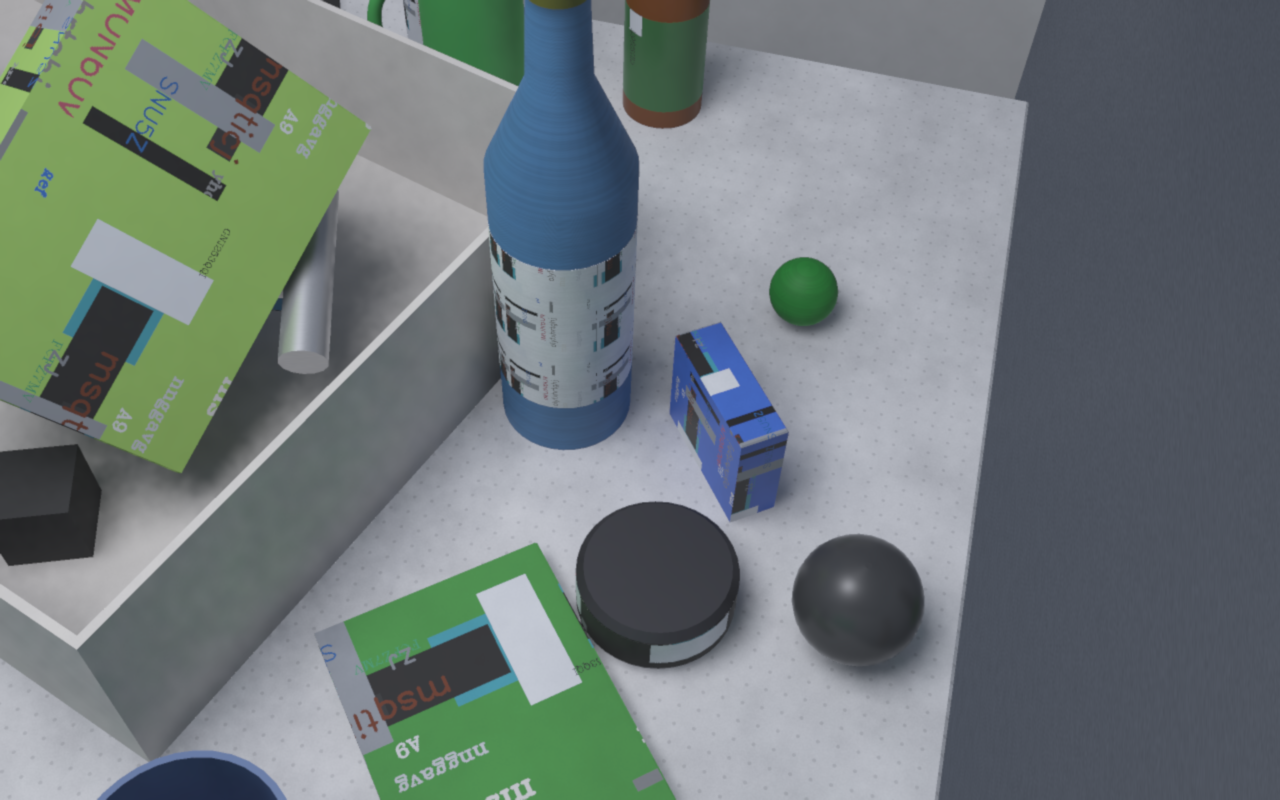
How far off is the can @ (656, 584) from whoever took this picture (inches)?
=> 26.3 inches.
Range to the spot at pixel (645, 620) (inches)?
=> 25.8 inches.
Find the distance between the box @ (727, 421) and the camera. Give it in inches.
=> 27.0 inches.
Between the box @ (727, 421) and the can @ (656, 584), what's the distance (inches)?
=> 3.6 inches.
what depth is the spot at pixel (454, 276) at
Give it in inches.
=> 27.0 inches.
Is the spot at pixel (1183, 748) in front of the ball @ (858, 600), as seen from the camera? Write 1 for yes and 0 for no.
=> 0
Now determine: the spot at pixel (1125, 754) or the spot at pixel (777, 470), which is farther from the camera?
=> The spot at pixel (1125, 754).
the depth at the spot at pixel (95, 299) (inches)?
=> 25.3 inches.
